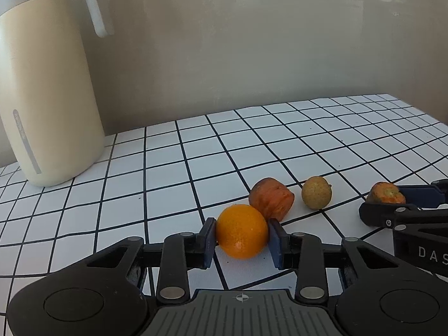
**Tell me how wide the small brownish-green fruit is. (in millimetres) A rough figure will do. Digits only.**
25

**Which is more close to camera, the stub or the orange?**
orange

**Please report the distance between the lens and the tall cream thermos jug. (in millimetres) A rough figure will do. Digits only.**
173

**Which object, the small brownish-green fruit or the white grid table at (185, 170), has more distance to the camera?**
white grid table

